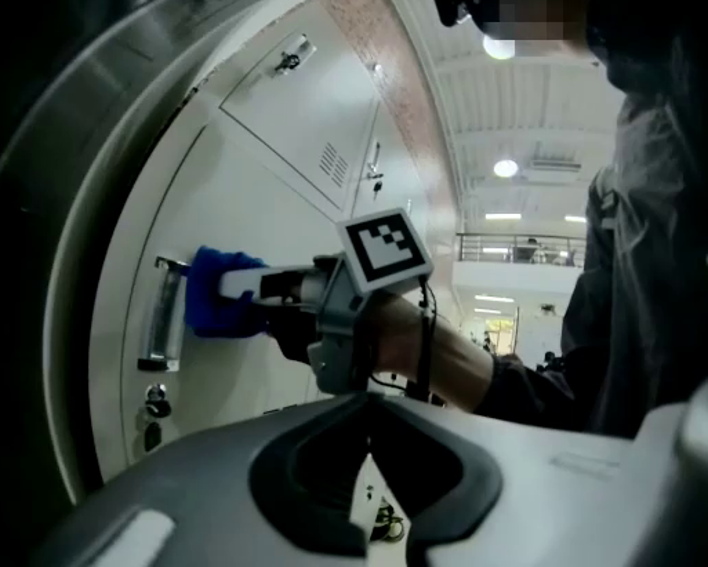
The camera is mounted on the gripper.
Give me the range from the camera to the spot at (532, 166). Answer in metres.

3.166 metres

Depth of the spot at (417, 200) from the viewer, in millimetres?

790 millimetres

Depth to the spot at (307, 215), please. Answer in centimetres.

31.0 centimetres

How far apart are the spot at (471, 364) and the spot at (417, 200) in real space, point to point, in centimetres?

75.3 centimetres

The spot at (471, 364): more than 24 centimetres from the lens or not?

nope

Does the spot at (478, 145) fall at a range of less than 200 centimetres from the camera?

nope

